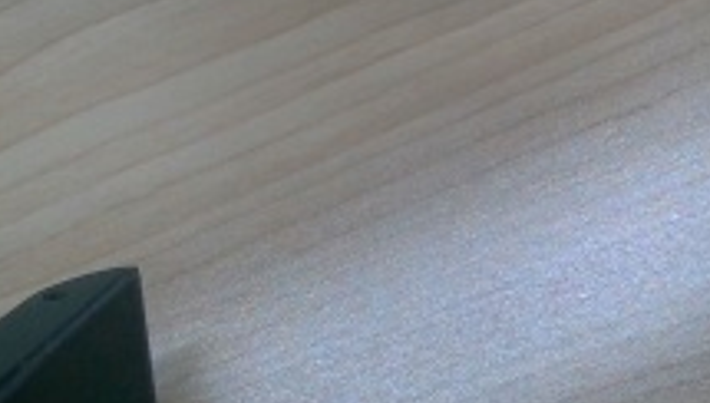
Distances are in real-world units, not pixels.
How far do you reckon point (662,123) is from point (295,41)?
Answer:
0.083 m
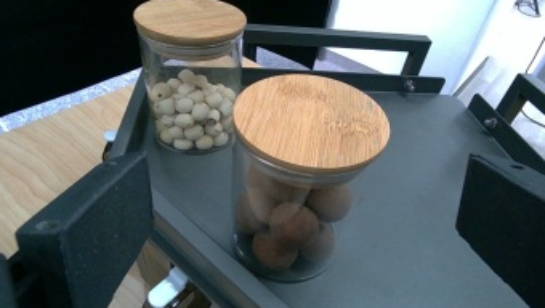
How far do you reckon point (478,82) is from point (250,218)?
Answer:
2.340 m
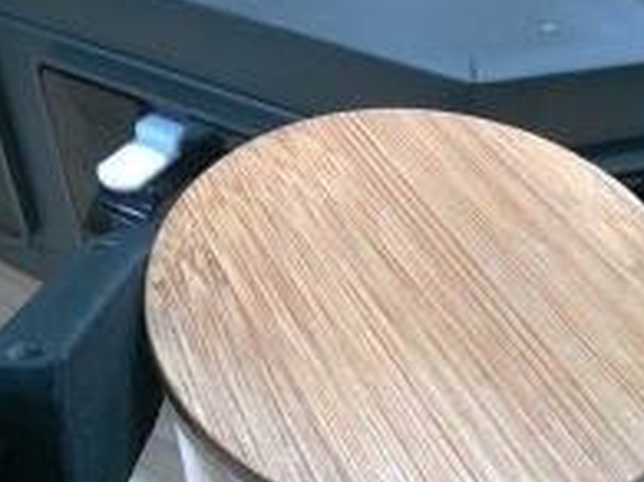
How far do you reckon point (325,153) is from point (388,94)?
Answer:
0.051 m
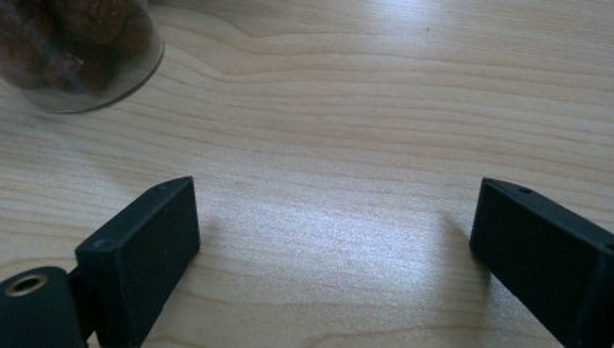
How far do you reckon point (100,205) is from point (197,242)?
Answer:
0.048 m
